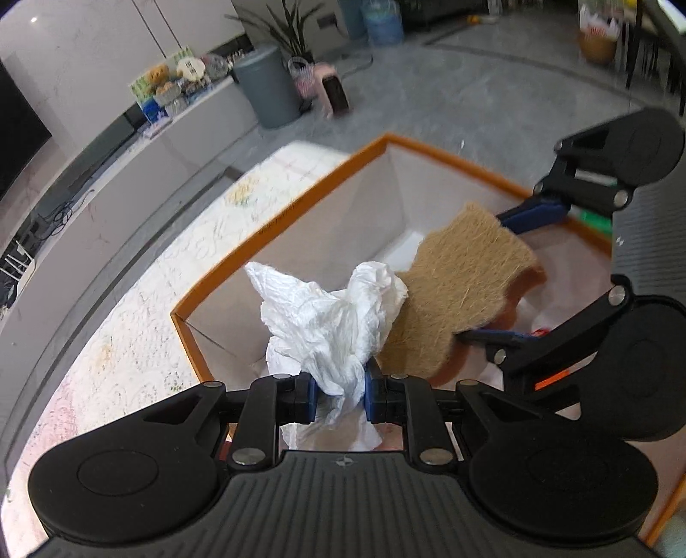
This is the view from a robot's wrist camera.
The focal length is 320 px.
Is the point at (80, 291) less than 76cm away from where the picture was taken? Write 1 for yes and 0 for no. 0
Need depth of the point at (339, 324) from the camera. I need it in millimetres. The depth is 132mm.
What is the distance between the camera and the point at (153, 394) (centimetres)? Somewhere near 27.5cm.
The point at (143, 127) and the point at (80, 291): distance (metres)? It's about 0.889m.
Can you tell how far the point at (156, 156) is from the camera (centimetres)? Approximately 118.7cm.
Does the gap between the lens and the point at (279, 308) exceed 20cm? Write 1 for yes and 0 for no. 0
